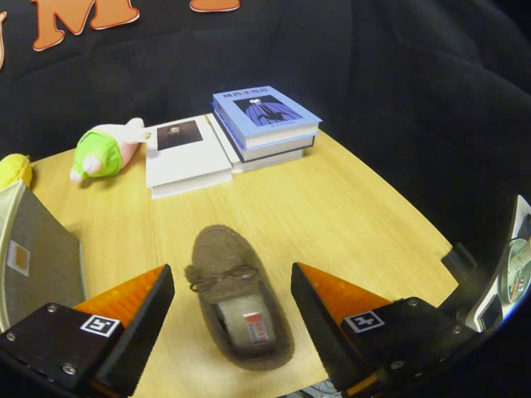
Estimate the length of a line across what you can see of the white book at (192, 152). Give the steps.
Real span ≈ 16.4 cm
Opposite edges: (146, 164), (221, 146)
Apparent span = √((221 - 146)² + (164 - 146)²) = 77 px
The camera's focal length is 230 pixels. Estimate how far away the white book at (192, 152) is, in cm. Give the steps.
Distance = focal length × real span / apparent span = 230 × 16.4 / 77 = 49.0 cm
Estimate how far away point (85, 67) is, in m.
0.549
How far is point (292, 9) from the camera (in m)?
0.610
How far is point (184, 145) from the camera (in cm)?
51.7
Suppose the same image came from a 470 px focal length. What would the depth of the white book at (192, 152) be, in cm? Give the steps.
Distance = focal length × real span / apparent span = 470 × 16.4 / 77 = 100.1 cm
